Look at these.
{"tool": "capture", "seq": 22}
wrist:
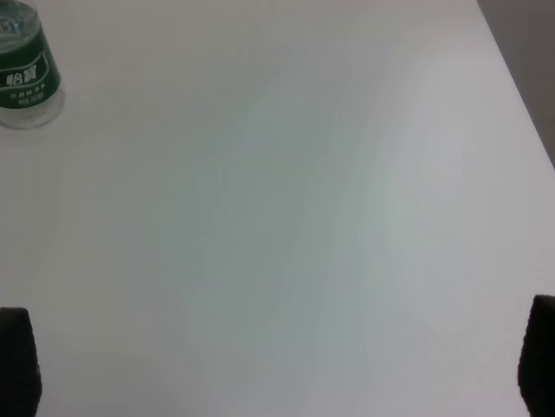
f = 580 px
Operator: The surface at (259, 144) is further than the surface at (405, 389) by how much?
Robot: The surface at (259, 144) is 112 mm farther back.
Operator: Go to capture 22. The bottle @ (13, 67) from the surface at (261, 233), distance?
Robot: The distance is about 211 mm.
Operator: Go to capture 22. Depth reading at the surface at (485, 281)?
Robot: 387 mm or so.
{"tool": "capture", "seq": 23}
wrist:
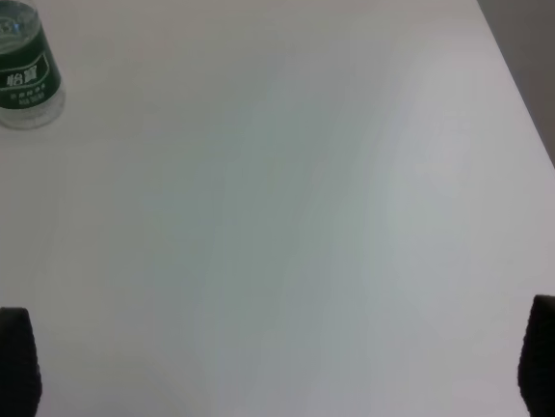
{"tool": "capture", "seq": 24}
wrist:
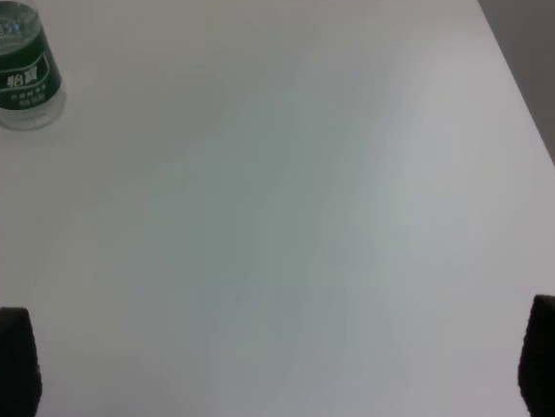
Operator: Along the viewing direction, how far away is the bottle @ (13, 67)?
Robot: 411 mm from the camera.
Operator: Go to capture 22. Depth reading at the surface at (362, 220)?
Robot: That's 414 mm.
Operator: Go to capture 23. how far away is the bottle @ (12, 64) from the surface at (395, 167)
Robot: The distance is about 287 mm.
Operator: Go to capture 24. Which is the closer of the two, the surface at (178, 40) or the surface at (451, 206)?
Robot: The surface at (451, 206), by the look of it.
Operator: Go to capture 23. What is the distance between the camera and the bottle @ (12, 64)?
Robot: Looks like 410 mm.
